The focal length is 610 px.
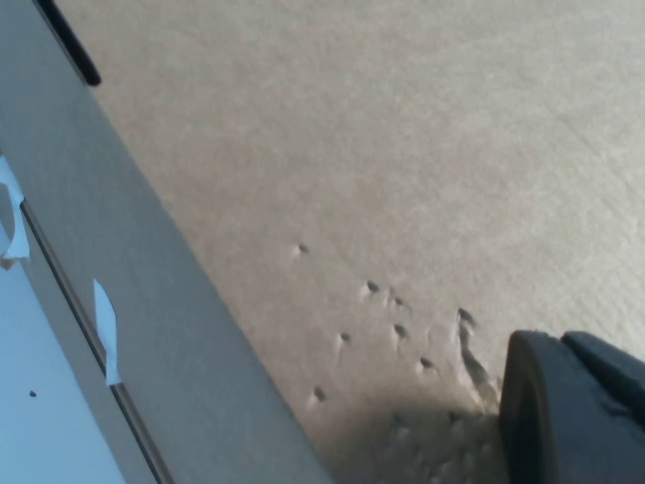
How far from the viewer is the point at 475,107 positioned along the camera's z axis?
0.549 feet

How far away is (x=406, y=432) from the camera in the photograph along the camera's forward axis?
113 millimetres

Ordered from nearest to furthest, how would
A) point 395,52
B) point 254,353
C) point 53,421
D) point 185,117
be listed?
point 254,353 < point 185,117 < point 395,52 < point 53,421

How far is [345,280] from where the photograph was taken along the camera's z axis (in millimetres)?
127

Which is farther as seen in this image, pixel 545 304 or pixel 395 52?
pixel 395 52

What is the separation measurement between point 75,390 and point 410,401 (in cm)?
30.5

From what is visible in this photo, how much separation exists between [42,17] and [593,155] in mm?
146

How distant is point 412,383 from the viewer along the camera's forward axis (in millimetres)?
118

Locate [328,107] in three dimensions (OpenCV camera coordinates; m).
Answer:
(0.003, -0.036, 0.153)

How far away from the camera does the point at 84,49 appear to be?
0.471ft

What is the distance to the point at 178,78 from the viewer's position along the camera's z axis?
5.75 inches

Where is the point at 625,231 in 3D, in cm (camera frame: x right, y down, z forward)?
(7.8, -0.5, 15.6)

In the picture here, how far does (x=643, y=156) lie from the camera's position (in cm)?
17.3

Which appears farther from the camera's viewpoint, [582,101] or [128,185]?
[582,101]

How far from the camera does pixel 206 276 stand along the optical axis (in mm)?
121

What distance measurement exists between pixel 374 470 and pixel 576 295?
66 mm

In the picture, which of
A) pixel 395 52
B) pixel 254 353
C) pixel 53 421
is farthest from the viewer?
pixel 53 421

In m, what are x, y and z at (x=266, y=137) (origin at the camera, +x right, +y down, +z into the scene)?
(-0.012, -0.026, 0.143)

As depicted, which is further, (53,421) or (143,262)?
(53,421)

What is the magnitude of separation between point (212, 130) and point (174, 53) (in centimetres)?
2.5

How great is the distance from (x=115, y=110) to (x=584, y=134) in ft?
0.41

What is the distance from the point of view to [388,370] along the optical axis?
119mm

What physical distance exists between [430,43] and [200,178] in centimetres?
8.6
